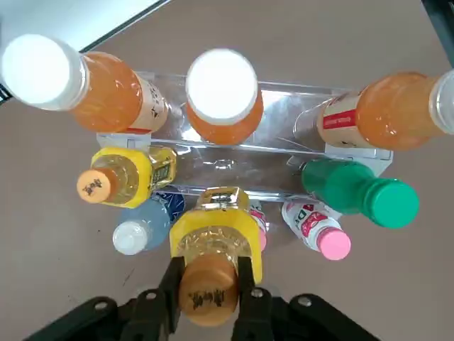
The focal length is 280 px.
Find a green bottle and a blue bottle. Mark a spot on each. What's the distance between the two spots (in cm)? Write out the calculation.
Green bottle: pixel (347, 185), depth ≈ 30.9 cm
Blue bottle: pixel (142, 230), depth ≈ 32.5 cm
Gap across the image ≈ 24.2 cm
Depth gap = 32.5 - 30.9 = 1.6 cm
Distance = √(gap across the image² + depth gap²) = √(24.2² + 1.6²) = 24.3 cm
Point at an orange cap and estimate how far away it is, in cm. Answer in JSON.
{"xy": [208, 284], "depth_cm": 12.6}
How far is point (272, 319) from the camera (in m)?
0.095
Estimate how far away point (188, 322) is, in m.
0.568
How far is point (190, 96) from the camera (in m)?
0.147
